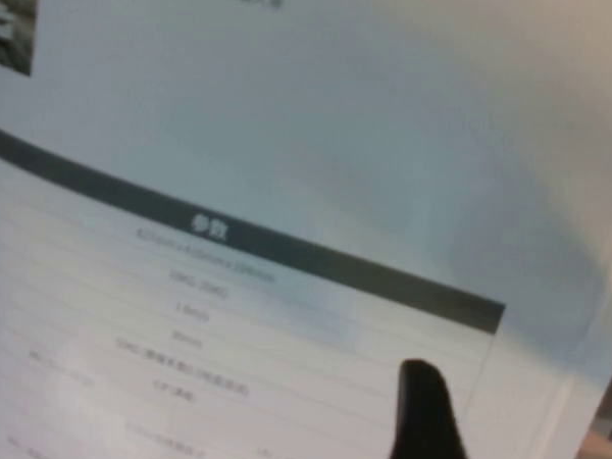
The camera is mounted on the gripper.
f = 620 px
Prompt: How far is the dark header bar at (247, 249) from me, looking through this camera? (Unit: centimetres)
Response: 15.3

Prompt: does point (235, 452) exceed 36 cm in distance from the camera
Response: No.

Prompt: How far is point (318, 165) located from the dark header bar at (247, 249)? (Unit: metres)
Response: 0.028

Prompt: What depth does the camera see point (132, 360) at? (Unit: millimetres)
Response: 167

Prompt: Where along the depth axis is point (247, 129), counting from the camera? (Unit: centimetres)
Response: 14.7

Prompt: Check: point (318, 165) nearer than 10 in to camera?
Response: Yes.

